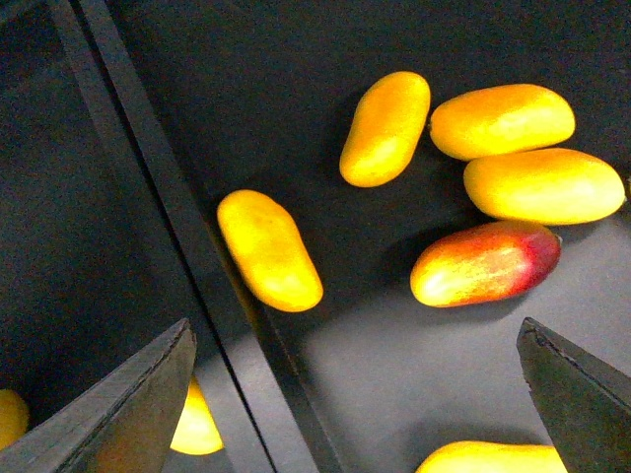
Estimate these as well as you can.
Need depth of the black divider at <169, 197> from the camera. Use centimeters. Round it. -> 34
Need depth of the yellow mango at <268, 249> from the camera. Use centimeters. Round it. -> 33
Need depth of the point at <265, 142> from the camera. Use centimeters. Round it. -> 41
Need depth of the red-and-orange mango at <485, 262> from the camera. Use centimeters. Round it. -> 29
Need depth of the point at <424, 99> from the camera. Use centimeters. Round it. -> 36
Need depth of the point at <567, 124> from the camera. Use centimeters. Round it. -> 33
